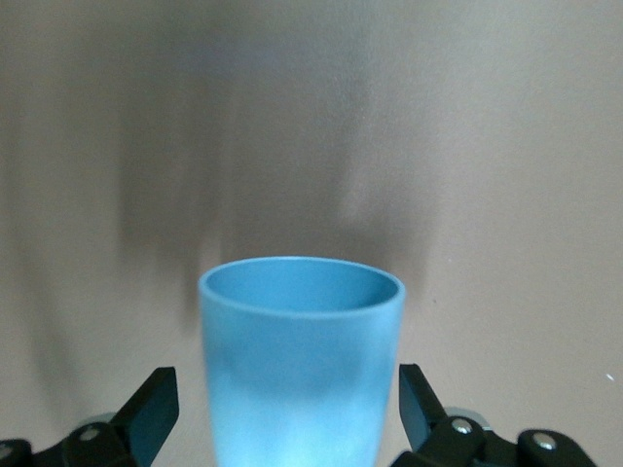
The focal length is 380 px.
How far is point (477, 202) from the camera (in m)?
0.17
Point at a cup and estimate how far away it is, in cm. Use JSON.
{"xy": [302, 330], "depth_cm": 11.6}
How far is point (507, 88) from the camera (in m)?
0.17
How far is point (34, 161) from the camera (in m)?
0.17
